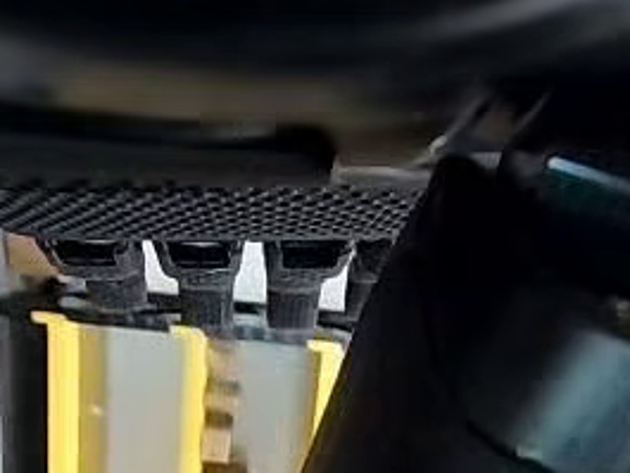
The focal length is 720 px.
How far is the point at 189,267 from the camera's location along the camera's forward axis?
0.132 meters

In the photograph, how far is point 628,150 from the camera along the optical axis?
0.058m

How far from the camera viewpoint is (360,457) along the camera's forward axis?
0.070 metres

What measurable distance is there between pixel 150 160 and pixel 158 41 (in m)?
0.014

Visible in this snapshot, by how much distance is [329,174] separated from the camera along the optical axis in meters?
0.067

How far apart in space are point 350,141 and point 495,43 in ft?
0.048

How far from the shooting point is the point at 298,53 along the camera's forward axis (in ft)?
0.177

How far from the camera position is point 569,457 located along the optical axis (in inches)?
2.38

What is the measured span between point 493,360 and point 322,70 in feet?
0.090

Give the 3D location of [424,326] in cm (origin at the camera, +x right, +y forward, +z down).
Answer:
(1.0, 6.5, 0.8)

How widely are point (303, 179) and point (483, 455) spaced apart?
0.030 metres

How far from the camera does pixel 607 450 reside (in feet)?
0.195

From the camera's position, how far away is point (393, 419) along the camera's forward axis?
0.222 feet

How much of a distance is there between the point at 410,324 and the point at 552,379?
0.014 meters

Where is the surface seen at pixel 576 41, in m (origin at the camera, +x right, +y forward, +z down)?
(0.017, 0.053, -0.013)

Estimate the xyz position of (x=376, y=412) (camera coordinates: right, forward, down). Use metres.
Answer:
(0.006, 0.069, 0.017)

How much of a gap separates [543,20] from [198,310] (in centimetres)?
11.7

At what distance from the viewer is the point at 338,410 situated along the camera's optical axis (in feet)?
0.249
